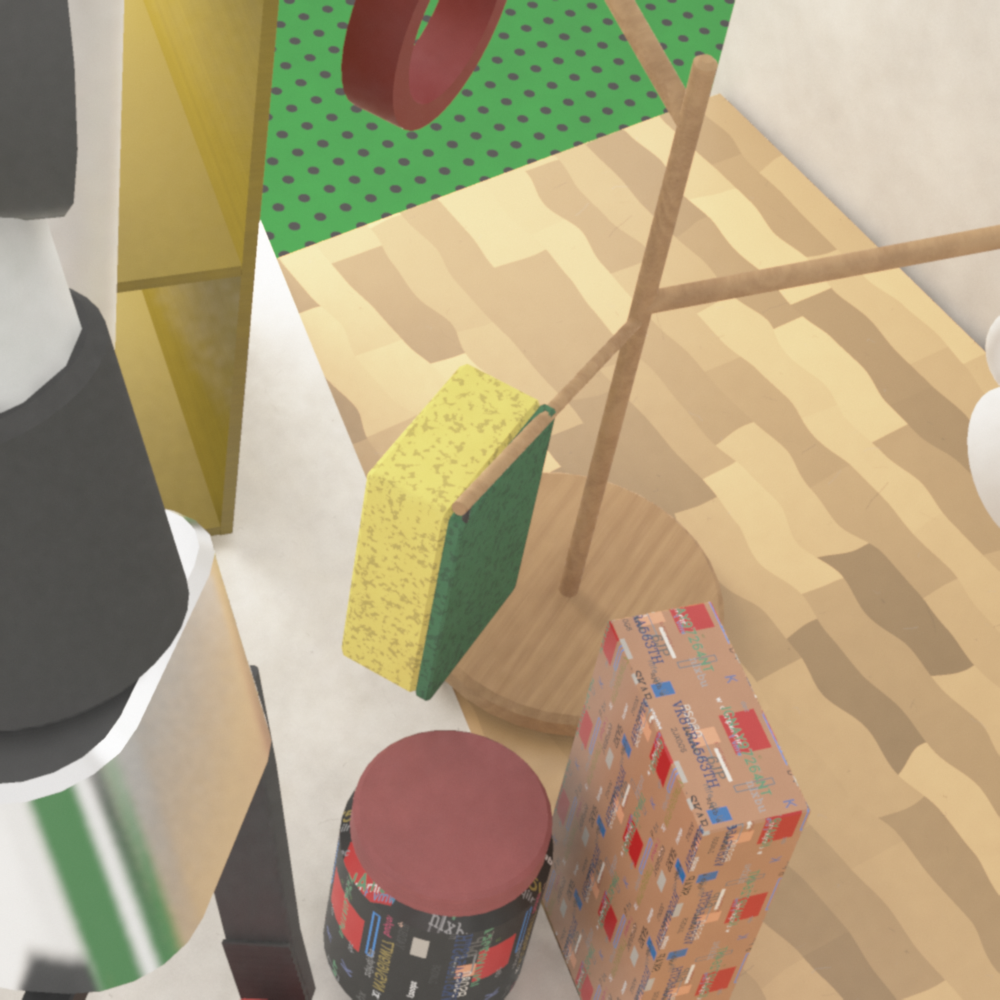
**Question:** Judge whether the jar at column 438, row 871 lies more than 120 centimeters away from the camera.
**Answer:** no

**Question:** How far from the camera would you say the box at column 669, row 815 is, in centimeters?
**Answer:** 82.1 centimeters

**Question:** Estimate depth: the sponge at column 428, row 547. I need it in centimeters.
**Answer:** 84.0 centimeters

**Question:** From this vantage point, how far off is pixel column 3, row 357, in centimeters?
**Answer:** 44.3 centimeters

**Question:** The jar at column 438, row 871 from the sponge at column 428, row 547, distance, in centimeters?
**Answer:** 11.7 centimeters

